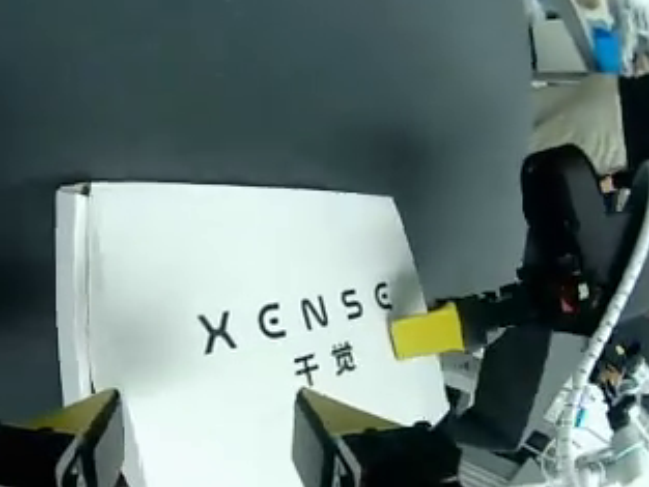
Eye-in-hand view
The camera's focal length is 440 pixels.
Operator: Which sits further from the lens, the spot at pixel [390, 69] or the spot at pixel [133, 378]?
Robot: spot at pixel [390, 69]
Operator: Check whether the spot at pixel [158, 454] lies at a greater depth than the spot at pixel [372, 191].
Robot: No.
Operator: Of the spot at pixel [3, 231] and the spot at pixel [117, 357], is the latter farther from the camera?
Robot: No.
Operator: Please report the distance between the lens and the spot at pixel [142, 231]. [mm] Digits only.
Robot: 151
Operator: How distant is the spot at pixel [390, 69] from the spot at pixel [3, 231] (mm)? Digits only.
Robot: 302
